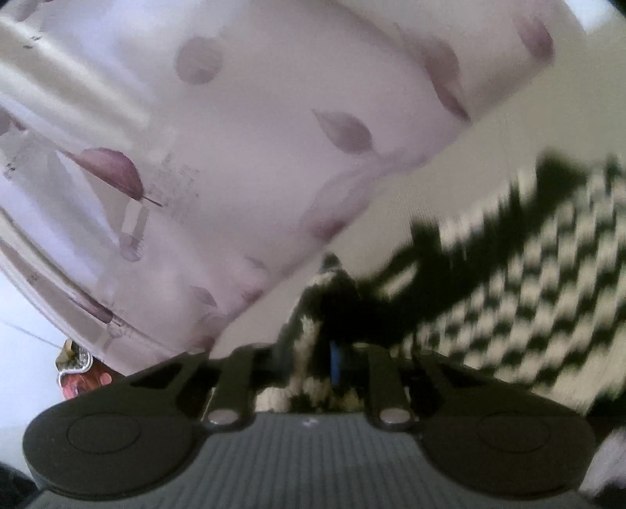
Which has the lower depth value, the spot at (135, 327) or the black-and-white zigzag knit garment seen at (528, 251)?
black-and-white zigzag knit garment seen at (528, 251)
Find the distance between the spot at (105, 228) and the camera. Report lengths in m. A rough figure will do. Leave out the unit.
0.55
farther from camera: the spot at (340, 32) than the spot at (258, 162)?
Nope
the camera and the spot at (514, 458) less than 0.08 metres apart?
Yep
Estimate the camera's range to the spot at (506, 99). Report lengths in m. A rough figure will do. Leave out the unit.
0.25
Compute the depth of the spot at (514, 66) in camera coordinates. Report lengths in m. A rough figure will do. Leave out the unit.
0.22
